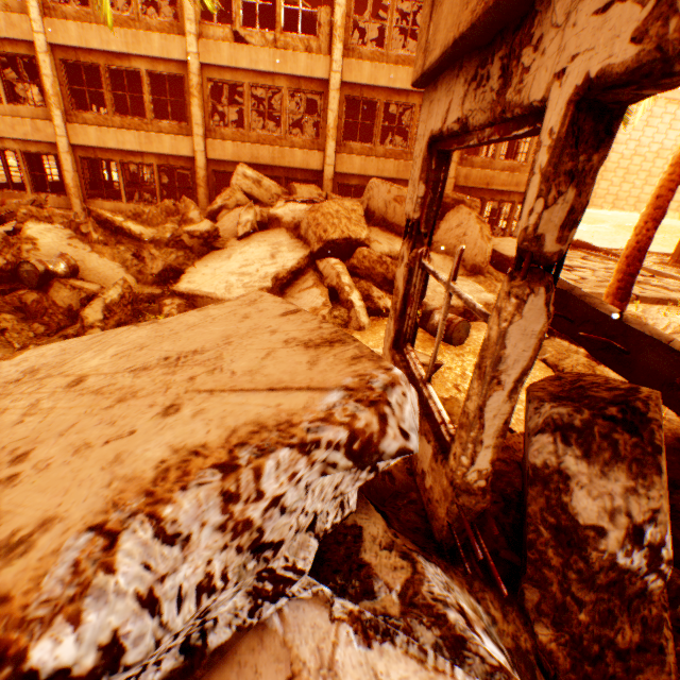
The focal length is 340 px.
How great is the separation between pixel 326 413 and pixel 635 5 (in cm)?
126

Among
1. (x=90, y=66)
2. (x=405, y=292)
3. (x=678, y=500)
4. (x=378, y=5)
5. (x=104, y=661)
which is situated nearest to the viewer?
(x=104, y=661)

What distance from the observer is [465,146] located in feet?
6.15

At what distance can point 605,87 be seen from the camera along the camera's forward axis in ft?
2.98

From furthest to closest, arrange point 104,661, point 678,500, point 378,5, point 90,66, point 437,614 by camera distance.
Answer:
point 378,5 → point 90,66 → point 678,500 → point 437,614 → point 104,661

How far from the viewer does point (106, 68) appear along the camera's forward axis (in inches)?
476

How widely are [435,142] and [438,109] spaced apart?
0.64ft

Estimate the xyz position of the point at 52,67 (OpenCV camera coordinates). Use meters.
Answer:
(-9.99, -9.47, 11.82)

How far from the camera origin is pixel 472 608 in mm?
1458

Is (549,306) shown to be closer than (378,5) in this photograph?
Yes

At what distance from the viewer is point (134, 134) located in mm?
12836

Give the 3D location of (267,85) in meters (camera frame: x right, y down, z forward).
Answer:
(-2.68, -9.36, 12.51)

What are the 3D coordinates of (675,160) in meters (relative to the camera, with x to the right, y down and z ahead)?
(8.07, -4.31, 8.19)

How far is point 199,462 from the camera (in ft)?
3.05

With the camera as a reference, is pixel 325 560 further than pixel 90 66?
No

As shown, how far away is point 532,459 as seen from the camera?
5.59ft

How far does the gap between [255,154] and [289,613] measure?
15.1 metres

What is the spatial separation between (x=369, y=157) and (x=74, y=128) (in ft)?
36.4

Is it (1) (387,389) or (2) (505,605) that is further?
(2) (505,605)

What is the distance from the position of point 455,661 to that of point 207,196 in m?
15.5

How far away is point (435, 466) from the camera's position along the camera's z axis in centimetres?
193

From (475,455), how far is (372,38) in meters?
21.7

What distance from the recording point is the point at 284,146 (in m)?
13.4
